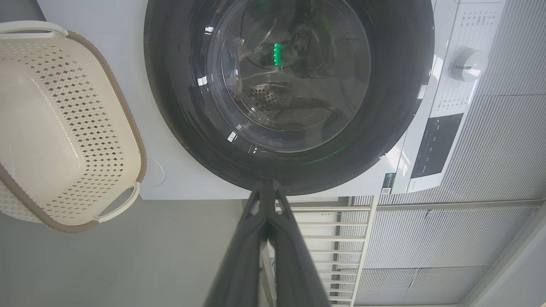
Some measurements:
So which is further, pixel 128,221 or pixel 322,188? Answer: Pixel 128,221
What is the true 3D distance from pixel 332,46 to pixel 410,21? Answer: 4.8 inches
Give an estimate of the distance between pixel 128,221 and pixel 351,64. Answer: 26.5 inches
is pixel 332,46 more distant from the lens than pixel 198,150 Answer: No
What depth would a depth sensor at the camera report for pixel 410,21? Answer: 11.7 inches
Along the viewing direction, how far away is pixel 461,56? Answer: 13.8 inches
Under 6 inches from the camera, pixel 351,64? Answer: No
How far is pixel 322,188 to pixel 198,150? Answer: 10.8 inches
